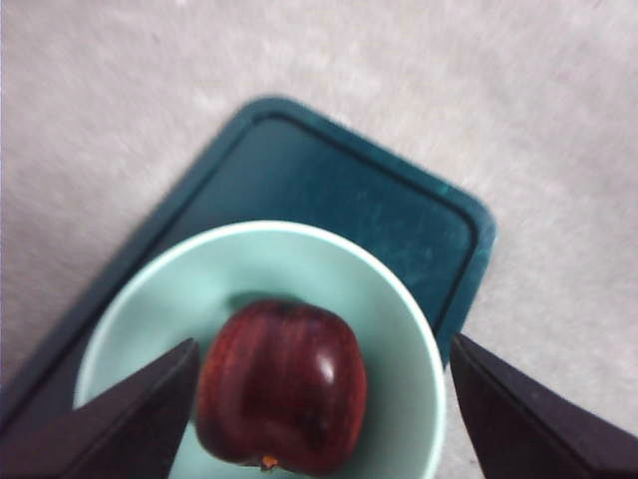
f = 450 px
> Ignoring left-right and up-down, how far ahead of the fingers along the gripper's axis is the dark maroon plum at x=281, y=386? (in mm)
Looks like 28 mm.
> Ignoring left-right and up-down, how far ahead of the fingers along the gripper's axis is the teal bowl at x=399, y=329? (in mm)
Looks like 55 mm.
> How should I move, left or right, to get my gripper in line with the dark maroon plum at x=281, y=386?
Confirmed: left.
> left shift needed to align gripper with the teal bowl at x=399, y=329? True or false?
False
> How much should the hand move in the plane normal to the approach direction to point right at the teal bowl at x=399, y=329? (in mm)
Move 29 mm to the right and 28 mm down.
